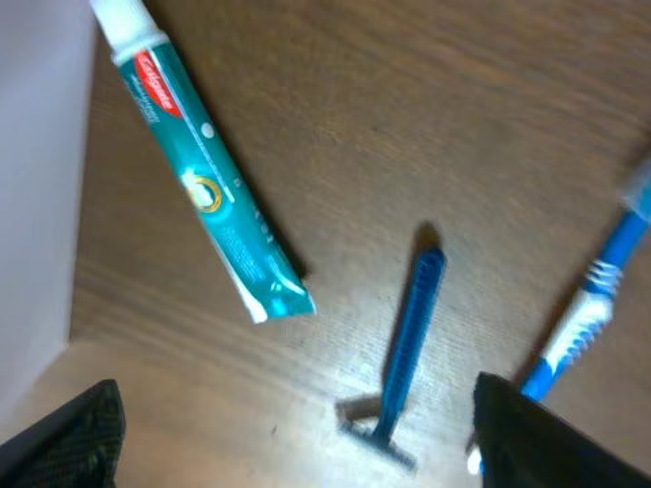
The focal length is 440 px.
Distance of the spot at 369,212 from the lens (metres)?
about 0.19 m
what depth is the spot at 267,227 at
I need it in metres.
about 0.19 m
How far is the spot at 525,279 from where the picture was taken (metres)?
about 0.20 m
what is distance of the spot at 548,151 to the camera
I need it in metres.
about 0.18 m
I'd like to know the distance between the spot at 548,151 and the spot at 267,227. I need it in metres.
about 0.12 m
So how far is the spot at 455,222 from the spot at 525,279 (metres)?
about 0.04 m
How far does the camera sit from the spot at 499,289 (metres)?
about 0.21 m
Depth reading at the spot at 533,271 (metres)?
about 0.20 m
